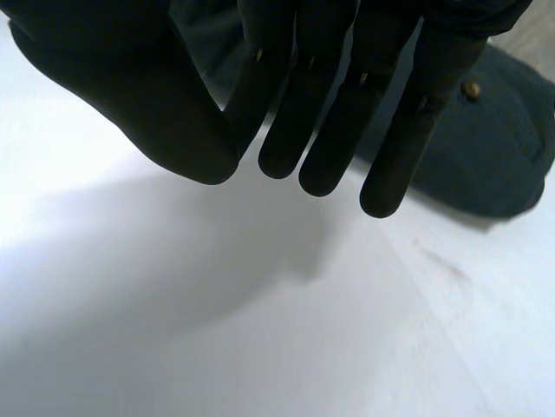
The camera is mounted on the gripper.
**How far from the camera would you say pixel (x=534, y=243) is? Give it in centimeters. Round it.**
29 centimeters

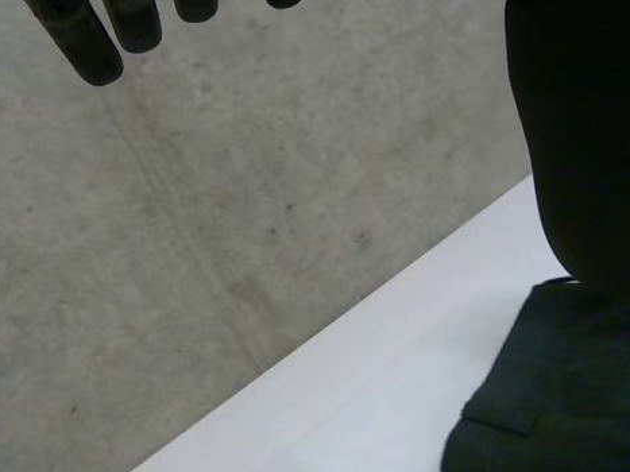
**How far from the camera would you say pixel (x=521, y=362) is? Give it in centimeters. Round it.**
37 centimeters

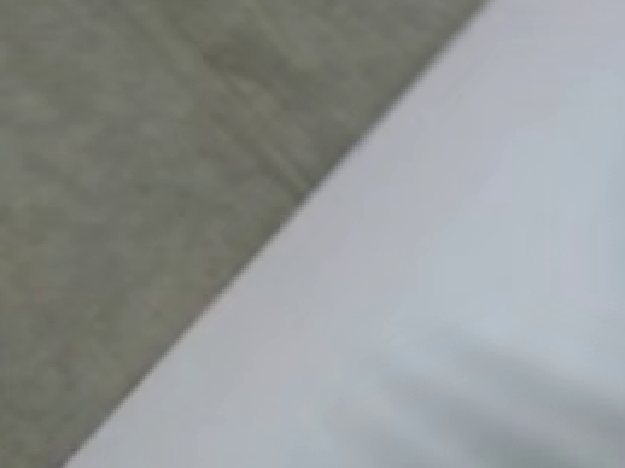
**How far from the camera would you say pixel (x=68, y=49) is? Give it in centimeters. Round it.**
60 centimeters

